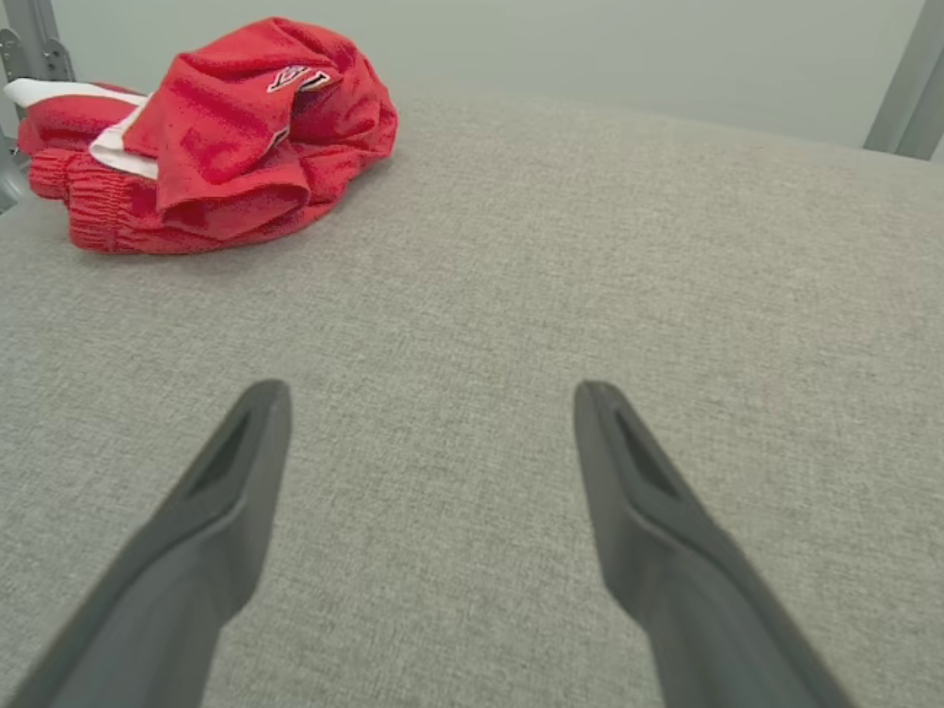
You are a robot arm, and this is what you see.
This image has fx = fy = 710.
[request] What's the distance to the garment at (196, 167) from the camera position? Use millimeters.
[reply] 263 mm
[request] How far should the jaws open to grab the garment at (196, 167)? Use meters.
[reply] 0.078 m
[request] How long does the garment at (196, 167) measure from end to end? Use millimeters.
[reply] 162 mm
